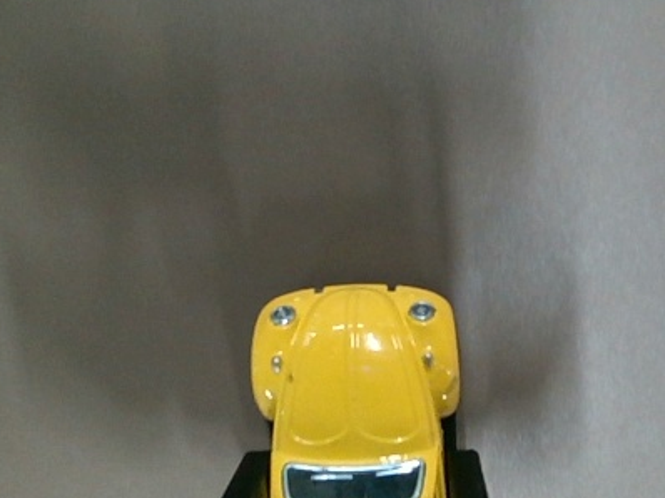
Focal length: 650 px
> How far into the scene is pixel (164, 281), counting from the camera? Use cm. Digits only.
16.3
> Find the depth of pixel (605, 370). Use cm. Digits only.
15.3
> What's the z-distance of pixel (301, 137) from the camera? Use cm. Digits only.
15.4
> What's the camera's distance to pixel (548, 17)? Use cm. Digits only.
14.3
